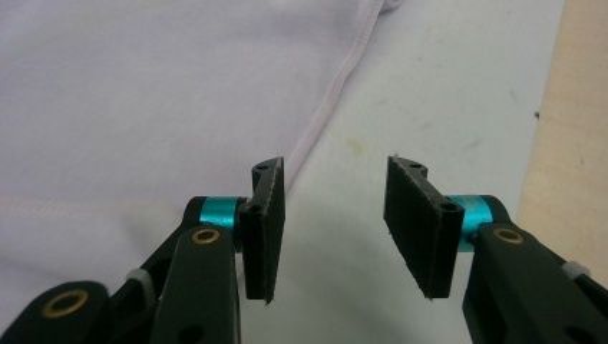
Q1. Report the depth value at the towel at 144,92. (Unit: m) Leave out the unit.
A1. 0.188

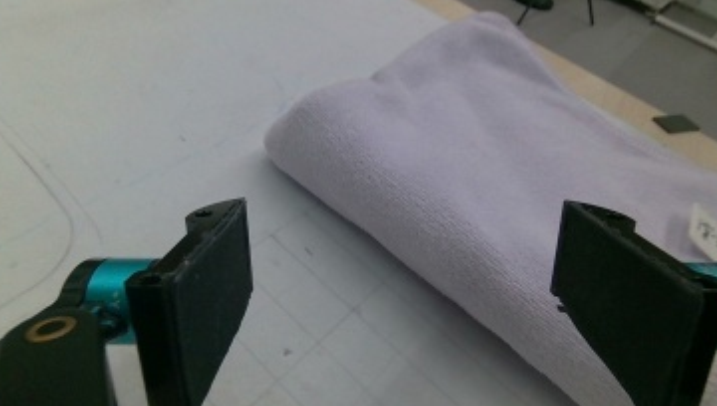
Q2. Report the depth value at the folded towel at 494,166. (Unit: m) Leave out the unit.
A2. 0.188

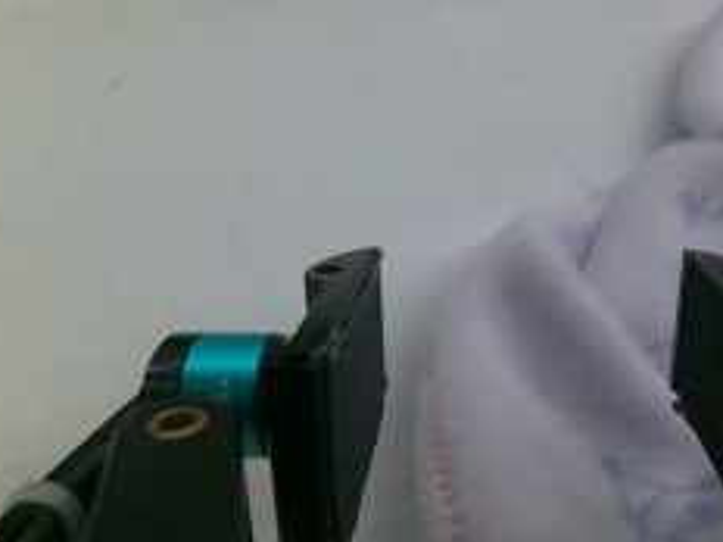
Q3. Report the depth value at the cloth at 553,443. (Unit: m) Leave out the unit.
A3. 0.095

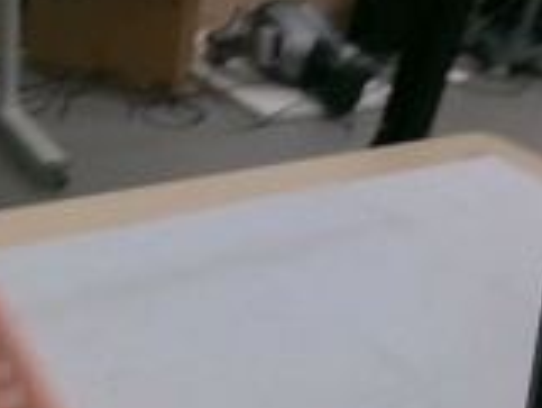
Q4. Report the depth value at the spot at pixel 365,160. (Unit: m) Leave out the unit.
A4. 0.705

